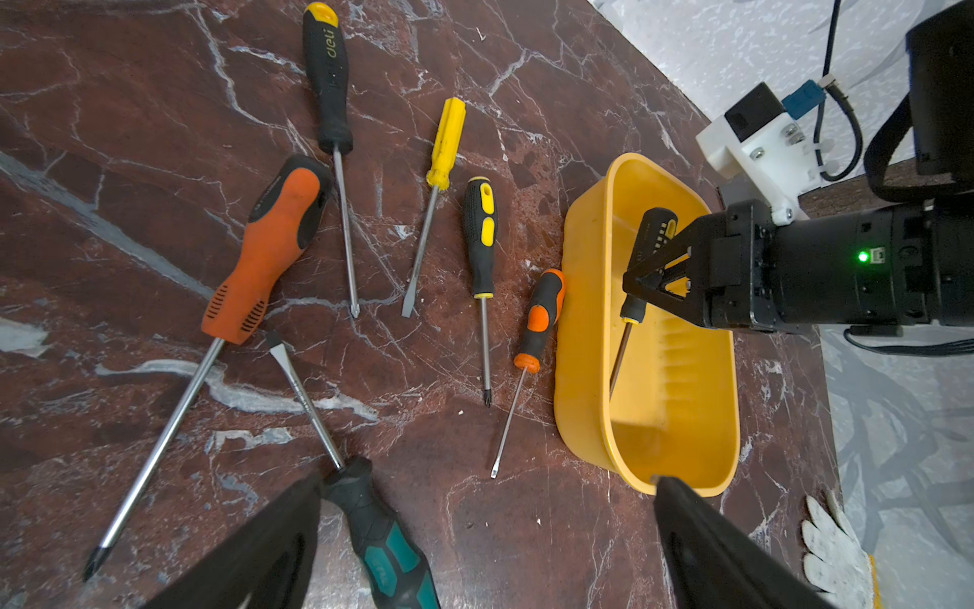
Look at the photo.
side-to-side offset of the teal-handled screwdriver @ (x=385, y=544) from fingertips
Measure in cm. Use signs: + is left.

5.0

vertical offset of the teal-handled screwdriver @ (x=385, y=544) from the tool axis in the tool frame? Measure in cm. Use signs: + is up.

-9.3

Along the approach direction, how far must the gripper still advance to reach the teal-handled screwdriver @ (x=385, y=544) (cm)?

4.1

